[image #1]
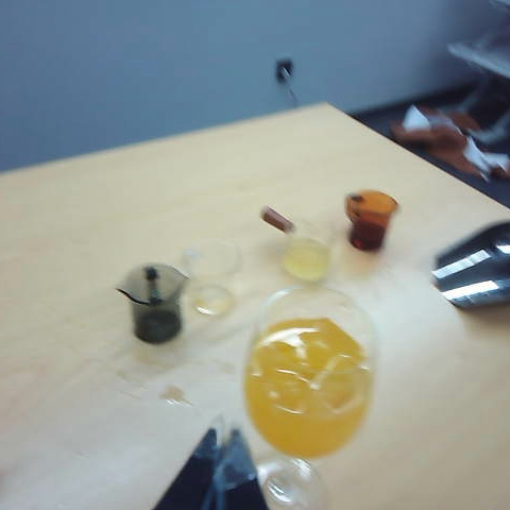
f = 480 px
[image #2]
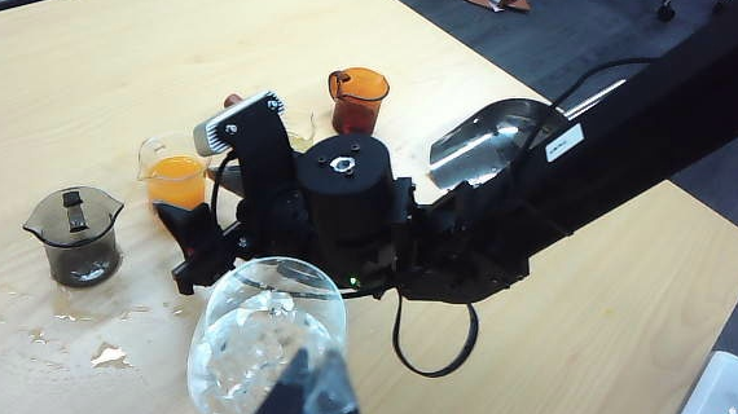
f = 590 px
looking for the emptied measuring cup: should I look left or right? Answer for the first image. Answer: left
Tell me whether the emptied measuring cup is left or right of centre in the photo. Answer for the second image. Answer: left
